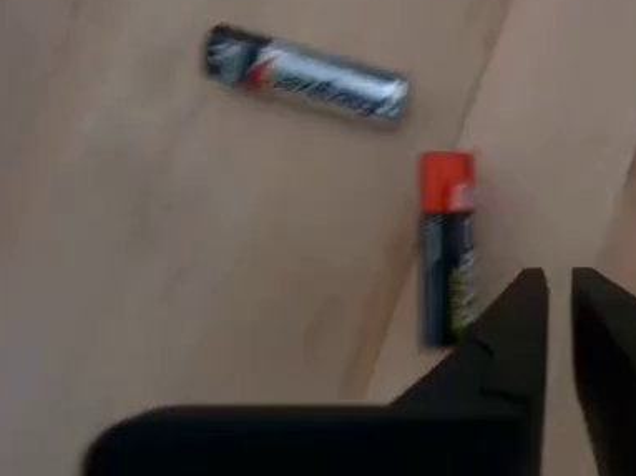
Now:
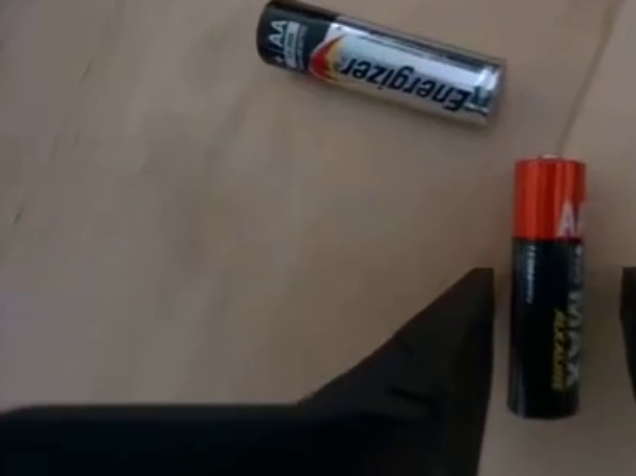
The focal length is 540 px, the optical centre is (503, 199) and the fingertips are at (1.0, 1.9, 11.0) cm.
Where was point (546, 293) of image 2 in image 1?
[445, 254]
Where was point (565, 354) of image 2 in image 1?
[460, 302]
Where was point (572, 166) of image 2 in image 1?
[463, 157]
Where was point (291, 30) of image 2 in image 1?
[231, 52]
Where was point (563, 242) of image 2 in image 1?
[459, 215]
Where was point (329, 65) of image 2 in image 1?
[264, 80]
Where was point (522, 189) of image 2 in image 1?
[425, 175]
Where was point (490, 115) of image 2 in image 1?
[397, 118]
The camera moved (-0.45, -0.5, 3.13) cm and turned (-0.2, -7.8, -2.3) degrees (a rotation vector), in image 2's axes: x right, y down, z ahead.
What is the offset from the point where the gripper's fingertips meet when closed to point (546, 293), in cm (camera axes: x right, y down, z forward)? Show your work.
Match in image 1: (445, 254)
Lens distortion: small
Without the rotation = (445, 254) rotated by (0.2, 7.8, 2.3) degrees = (517, 251)
Shift in y = 251 - 293 = -42 px
Pixels from centre = 251 - 199 = 52 px
Depth = (focal length · move down - pixels from centre · move ahead) / shift = (540 · (-0.5) - 52 · 3.13) / (-42) = (-270 - 162.76) / (-42) = -432.76 / (-42) = 10.3 cm
Right of the camera = (x - centre x) · depth / focal length = (546 - 503) · 10.3 / 540 = 0.8 cm
Down from the camera = (y - centre y) · depth / focal length = (293 - 199) · 10.3 / 540 = 1.8 cm
Offset = (right, down, depth) - fingertips = (0.8, 1.8, 10.3) - (1.0, 1.9, 11.0) = (-0.2, -0.1, -0.7) cm
Would closing now pinch that exact spot? yes
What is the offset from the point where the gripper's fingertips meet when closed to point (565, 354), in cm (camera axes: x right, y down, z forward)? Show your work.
Match in image 1: (460, 302)
Lens distortion: small
Without the rotation = (460, 302) rotated by (0.2, 7.8, 2.3) degrees = (530, 300)
Shift in y = 300 - 354 = -54 px
Pixels from centre = 300 - 199 = 101 px
Depth = (focal length · move down - pixels from centre · move ahead) / shift = (540 · (-0.5) - 101 · 3.13) / (-54) = (-270 - 316.13) / (-54) = -586.13 / (-54) = 10.9 cm
Right of the camera = (x - centre x) · depth / focal length = (565 - 503) · 10.9 / 540 = 1.3 cm
Down from the camera = (y - centre y) · depth / focal length = (354 - 199) · 10.9 / 540 = 3.1 cm
Offset = (right, down, depth) - fingertips = (1.3, 3.1, 10.9) - (1.0, 1.9, 11.0) = (0.3, 1.2, -0.1) cm
Would closing now pinch that exact spot? maybe
